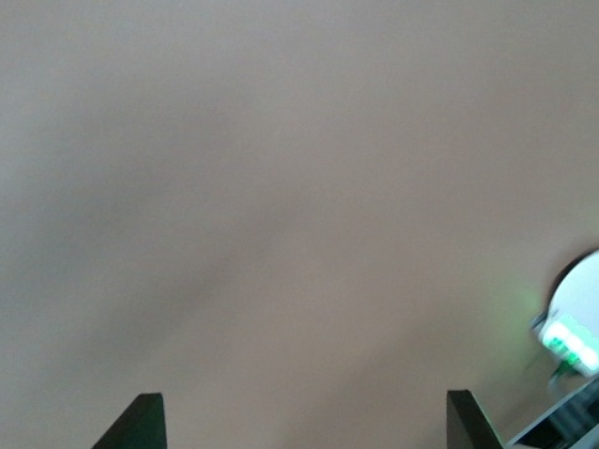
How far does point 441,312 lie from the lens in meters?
0.580

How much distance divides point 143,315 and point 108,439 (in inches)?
15.50

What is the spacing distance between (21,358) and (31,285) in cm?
8.0

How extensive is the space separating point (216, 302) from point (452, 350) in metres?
0.311

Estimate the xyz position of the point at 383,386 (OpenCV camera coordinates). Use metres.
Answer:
(0.109, 0.209, 0.607)

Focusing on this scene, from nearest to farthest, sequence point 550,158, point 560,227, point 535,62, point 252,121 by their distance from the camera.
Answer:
point 252,121 < point 535,62 < point 550,158 < point 560,227

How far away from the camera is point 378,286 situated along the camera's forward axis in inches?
21.44

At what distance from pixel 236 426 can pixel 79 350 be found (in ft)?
0.681

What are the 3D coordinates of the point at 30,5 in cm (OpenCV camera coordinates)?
(-20.1, -16.4, 37.2)

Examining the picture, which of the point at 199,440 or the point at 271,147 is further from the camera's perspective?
the point at 199,440

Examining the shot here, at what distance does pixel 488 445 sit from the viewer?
0.112 metres

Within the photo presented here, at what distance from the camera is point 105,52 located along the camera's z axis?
395mm

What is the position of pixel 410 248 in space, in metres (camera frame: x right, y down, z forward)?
(0.126, 0.027, 0.533)

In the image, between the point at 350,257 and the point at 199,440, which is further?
the point at 199,440

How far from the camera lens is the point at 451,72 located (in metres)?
0.456

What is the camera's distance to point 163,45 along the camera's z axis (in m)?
0.400

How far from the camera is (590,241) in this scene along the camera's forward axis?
578mm

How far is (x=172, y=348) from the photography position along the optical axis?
524 mm

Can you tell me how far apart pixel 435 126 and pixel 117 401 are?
1.469ft

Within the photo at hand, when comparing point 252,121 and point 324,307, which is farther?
point 324,307

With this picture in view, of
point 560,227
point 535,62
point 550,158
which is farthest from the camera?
point 560,227

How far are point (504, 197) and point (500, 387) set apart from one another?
0.972ft

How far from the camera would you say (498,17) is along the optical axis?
0.443m
